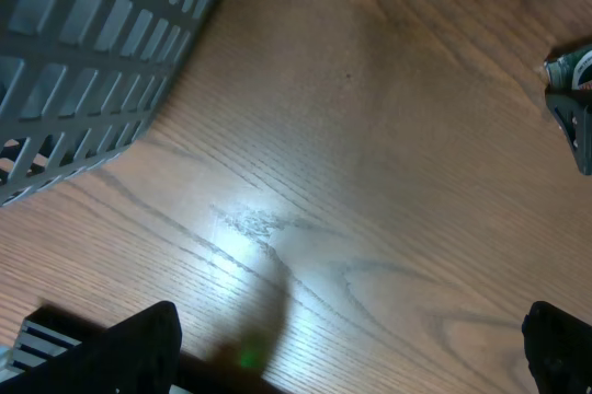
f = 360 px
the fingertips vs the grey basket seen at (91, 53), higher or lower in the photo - Lower
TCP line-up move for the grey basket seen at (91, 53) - Left 0.116 m and up 0.061 m
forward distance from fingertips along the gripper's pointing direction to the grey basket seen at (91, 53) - 0.100 m
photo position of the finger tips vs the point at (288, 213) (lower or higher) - Lower
